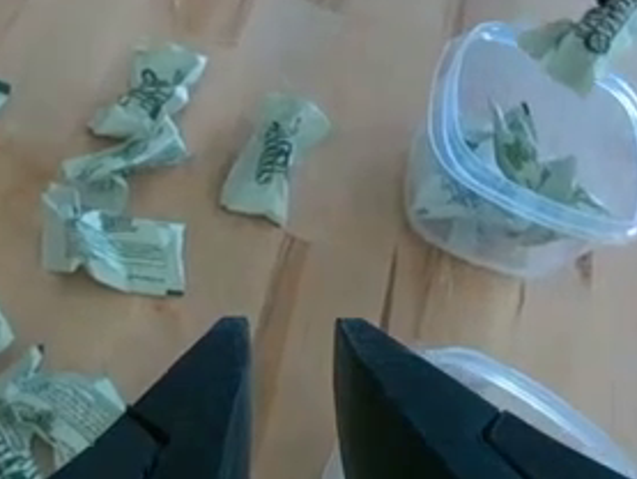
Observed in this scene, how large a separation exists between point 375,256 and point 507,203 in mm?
57

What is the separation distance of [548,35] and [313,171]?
10.1cm

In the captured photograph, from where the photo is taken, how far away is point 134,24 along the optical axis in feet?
1.028

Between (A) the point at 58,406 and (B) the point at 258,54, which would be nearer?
(A) the point at 58,406

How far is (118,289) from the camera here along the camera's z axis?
0.253 metres

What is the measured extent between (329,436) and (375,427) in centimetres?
17.5

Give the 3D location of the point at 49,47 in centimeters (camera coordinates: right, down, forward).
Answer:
(-10.9, -7.8, 29.3)

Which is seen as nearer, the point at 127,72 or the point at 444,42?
the point at 127,72

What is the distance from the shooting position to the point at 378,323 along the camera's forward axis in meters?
0.284

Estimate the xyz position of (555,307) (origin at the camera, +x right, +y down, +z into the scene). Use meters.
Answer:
(0.095, 0.027, 0.317)

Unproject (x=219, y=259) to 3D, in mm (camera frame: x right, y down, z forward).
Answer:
(-37, 7, 273)

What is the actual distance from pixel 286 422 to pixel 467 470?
19.2cm

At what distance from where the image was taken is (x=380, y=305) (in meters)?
0.288

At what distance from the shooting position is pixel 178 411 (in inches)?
2.96

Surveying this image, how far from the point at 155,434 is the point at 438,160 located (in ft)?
0.690

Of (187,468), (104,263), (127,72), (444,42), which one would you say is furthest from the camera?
(444,42)

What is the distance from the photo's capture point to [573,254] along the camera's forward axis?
0.294 m

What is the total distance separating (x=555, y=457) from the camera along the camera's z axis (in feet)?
0.227

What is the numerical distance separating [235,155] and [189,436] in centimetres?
23.6

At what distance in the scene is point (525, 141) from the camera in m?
0.283

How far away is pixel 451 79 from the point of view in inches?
11.02

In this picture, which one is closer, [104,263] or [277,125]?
[104,263]

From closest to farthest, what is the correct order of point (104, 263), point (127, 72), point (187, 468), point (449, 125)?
point (187, 468)
point (104, 263)
point (449, 125)
point (127, 72)
